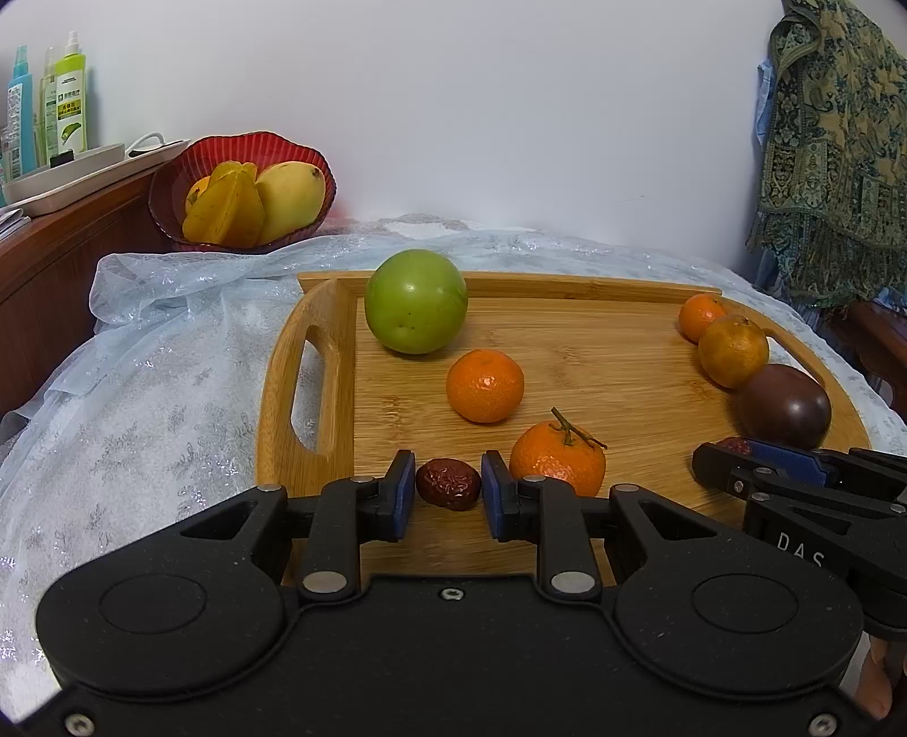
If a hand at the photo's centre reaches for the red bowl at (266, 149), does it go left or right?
Left.
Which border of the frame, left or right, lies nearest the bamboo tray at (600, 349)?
Right.
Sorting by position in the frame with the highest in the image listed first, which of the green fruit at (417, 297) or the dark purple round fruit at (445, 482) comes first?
The green fruit.
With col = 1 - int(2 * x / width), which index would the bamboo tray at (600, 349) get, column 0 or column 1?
Column 0.
